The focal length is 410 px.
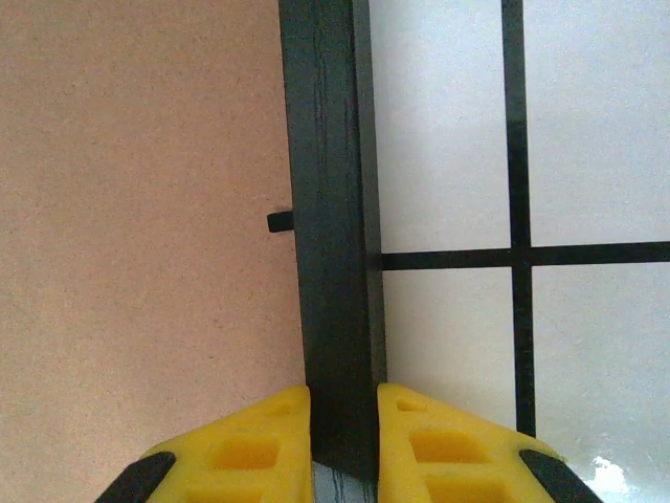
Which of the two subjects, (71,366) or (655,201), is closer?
(655,201)

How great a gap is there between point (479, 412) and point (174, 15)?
0.12 meters

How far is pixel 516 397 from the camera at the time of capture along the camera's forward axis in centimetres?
9.0

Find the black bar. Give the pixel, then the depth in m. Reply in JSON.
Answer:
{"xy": [333, 211], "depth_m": 0.081}

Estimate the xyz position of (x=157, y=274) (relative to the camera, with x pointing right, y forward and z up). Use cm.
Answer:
(-5.0, 11.5, -0.5)

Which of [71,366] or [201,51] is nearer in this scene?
[201,51]

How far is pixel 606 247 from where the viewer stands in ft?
0.26

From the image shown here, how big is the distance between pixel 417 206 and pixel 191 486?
67 mm

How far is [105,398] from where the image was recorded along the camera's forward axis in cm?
13.0

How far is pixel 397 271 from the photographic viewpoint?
0.310 ft

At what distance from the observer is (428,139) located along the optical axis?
8.8 centimetres

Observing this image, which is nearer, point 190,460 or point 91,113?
point 190,460

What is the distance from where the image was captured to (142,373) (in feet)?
0.40

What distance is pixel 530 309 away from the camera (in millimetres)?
86

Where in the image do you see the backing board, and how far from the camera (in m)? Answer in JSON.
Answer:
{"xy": [135, 211], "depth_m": 0.116}

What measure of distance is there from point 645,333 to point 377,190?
0.199ft

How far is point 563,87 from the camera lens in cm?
7.9

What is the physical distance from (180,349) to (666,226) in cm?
11.7

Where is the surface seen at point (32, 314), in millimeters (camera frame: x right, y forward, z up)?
(-100, 135, -19)
